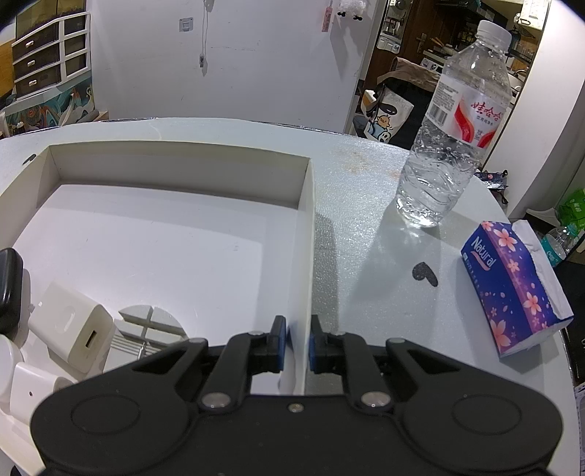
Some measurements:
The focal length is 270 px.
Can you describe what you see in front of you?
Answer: A black gripper is over an open white box holding several small white and black items, on a pale table that also has a plastic bottle and a purple floral tissue pack.
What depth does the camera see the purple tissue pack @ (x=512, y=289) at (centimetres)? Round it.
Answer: 17 cm.
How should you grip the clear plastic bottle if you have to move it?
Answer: Gently, without crushing its thin sides
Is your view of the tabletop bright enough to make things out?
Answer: Yes, it's well lit
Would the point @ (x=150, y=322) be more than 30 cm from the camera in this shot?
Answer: No.
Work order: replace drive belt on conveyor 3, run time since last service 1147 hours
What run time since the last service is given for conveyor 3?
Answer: 1147 hours
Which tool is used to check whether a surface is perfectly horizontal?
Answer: A spirit level
